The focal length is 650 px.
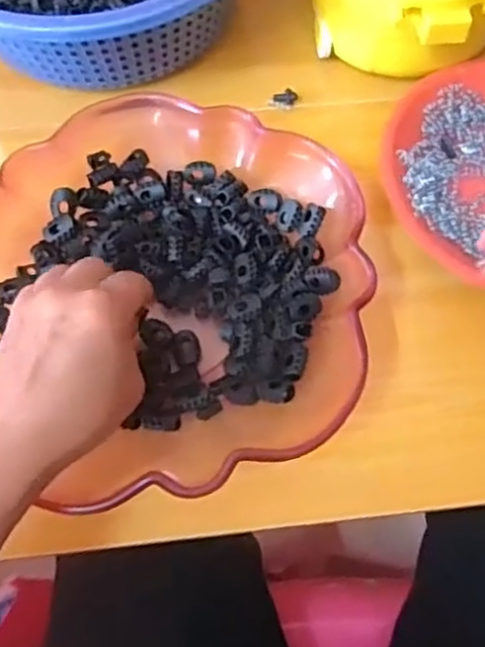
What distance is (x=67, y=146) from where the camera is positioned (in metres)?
0.419

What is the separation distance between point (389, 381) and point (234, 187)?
161 mm

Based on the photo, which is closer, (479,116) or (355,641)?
(479,116)

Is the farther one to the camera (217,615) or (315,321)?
(217,615)

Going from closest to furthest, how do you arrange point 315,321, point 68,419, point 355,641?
point 68,419, point 315,321, point 355,641

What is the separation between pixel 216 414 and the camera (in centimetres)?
39.0

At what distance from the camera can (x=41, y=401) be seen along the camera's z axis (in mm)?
299

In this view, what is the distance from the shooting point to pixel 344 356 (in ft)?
1.265

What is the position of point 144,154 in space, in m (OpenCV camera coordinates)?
(-0.067, -0.116, 0.437)

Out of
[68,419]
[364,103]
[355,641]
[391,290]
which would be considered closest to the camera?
[68,419]

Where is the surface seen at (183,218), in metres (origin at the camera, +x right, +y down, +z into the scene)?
(-0.039, -0.070, 0.426)

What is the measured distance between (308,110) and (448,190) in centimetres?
12.4

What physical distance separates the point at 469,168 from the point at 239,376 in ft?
0.740

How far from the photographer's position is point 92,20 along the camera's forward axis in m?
0.404

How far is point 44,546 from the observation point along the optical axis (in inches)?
14.89

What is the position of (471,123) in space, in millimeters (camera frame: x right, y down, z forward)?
(172, -150, 466)

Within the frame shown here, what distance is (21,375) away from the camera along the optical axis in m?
0.301

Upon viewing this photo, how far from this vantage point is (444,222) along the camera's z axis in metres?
0.436

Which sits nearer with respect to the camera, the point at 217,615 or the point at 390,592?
the point at 217,615

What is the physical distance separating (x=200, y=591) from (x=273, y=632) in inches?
2.41

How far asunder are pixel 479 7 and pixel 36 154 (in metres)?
0.305

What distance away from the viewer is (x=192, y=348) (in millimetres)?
407

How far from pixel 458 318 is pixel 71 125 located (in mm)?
284
